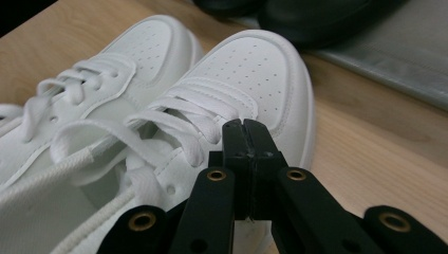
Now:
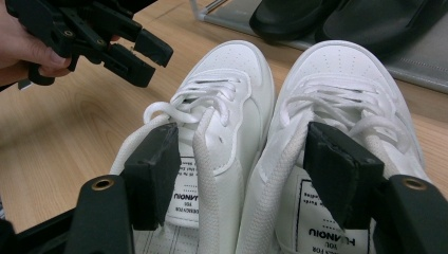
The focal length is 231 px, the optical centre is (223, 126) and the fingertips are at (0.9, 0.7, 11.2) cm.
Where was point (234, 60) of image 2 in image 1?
[140, 43]
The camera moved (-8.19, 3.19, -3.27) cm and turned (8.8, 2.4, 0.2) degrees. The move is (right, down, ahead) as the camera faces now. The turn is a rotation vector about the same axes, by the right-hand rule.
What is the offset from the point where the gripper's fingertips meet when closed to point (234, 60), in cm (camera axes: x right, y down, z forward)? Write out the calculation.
In image 1: (140, 43)
Lens distortion: small
Corrected for the turn = (140, 43) rotated by (-8.8, -2.4, -0.2) degrees = (132, 81)
Disparity in x = 132 - 234 = -102 px
Pixels from centre = 132 - 223 = -91 px
Depth = (focal length * move right - pixels from centre * move ahead) / disparity = (231 * (-8.19) - (-91) * (-3.27)) / (-102) = (-1891.89 - 297.57) / (-102) = -2189.46 / (-102) = 21.5 cm
Right of the camera = (x - centre x) * depth / focal length = (234 - 223) * 21.5 / 231 = 1.0 cm
Down from the camera = (y - centre y) * depth / focal length = (60 - 126) * 21.5 / 231 = -6.1 cm
Offset = (right, down, depth) - fingertips = (1.0, -6.1, 21.5) - (0.9, 0.7, 11.2) = (0.1, -6.8, 10.3) cm
Would closing now pinch that exact spot? no
